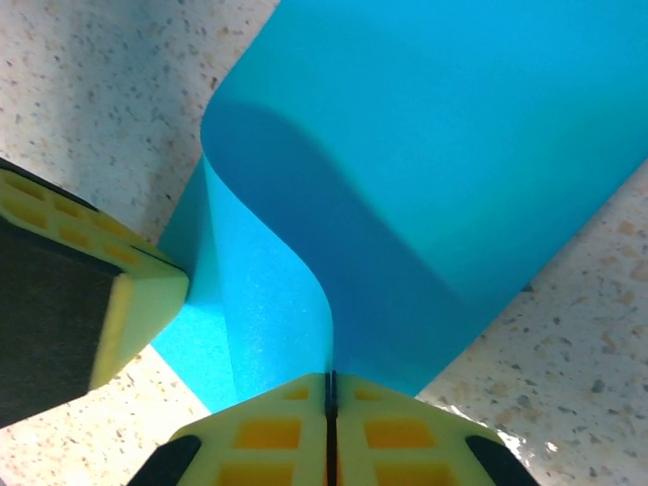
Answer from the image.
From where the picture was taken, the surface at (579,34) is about 3.1 inches away.
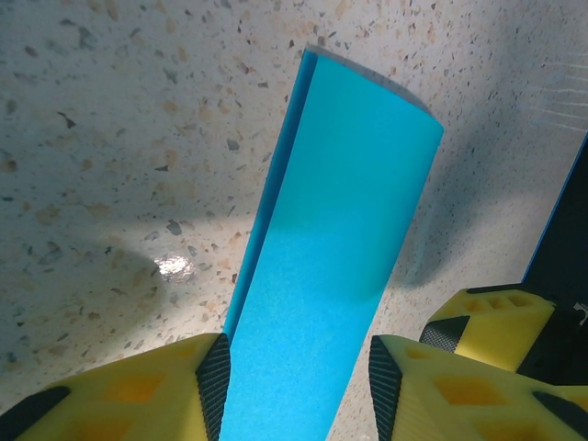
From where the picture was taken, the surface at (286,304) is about 5.3 inches away.
